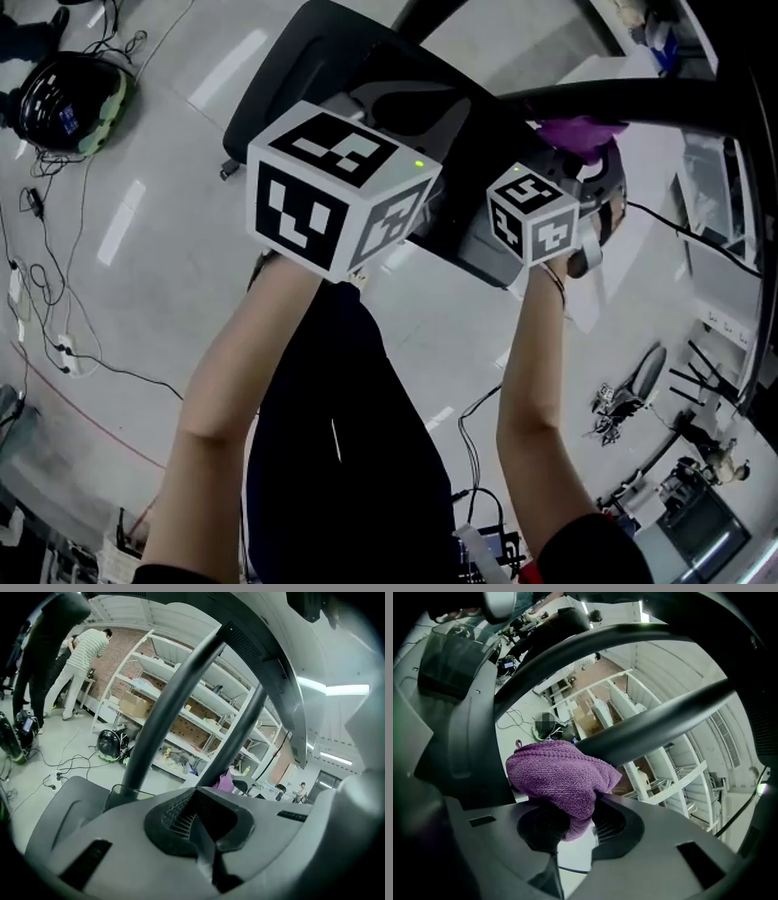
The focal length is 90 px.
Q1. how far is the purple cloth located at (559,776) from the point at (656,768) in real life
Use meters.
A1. 1.63 m

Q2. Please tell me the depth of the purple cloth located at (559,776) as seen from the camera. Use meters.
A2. 0.07 m

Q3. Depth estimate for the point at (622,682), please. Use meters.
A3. 2.12 m

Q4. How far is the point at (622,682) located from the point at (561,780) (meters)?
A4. 2.95 m

